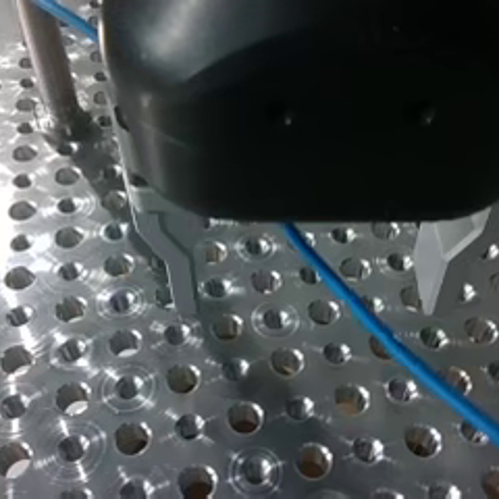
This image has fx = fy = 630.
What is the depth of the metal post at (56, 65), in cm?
20.4
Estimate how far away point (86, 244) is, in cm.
19.9
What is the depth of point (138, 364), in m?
0.172
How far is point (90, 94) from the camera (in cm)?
24.7
